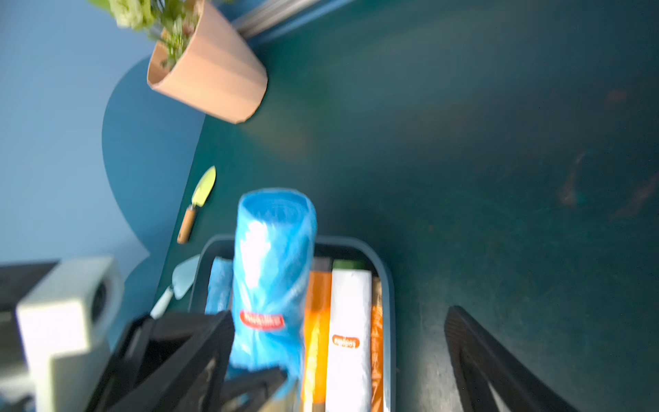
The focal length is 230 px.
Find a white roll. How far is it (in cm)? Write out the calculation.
Pixel: (348, 351)
Edge pixels: (329, 340), (370, 341)
Apparent span = sqrt((370 - 329)^2 + (341 - 340)^2) = 41 px
True span: about 4.1 cm
Depth = focal length * true span / apparent span = 230 * 4.1 / 41 = 23.0 cm
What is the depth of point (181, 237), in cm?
57.5
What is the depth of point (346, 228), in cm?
36.1
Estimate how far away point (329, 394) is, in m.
0.226
